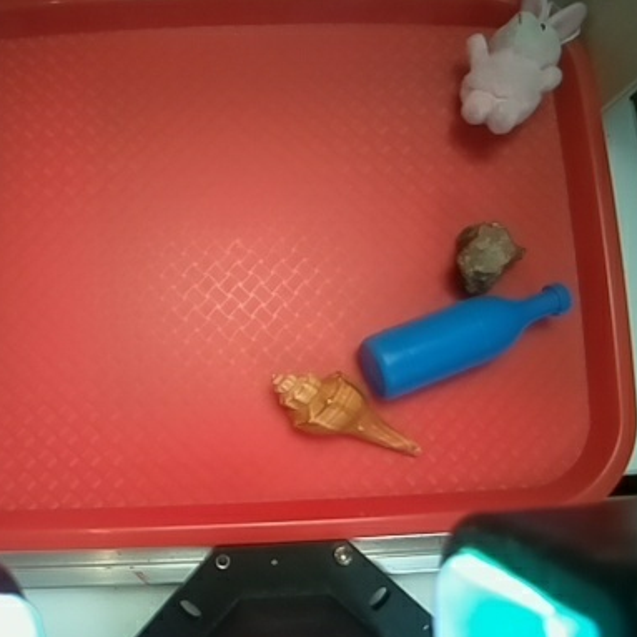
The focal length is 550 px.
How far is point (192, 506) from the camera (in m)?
0.288
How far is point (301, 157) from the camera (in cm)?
30.0
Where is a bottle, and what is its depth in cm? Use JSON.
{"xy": [461, 343], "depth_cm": 26.5}
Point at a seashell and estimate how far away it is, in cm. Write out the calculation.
Location: (340, 409)
Opposite edges: (341, 435), (353, 381)
Size in the image = sqrt((353 - 341)^2 + (435 - 381)^2) = 55 px
True size: about 2.8 cm
Depth = focal length * true size / size in the image = 550 * 2.8 / 55 = 28.0 cm
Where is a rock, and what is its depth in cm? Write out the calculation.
Location: (489, 255)
Opposite edges: (459, 278), (507, 230)
Size in the image = sqrt((507 - 459)^2 + (278 - 230)^2) = 68 px
True size: about 3.3 cm
Depth = focal length * true size / size in the image = 550 * 3.3 / 68 = 26.7 cm
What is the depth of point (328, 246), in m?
0.298
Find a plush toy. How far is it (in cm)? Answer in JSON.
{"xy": [514, 65], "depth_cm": 27.6}
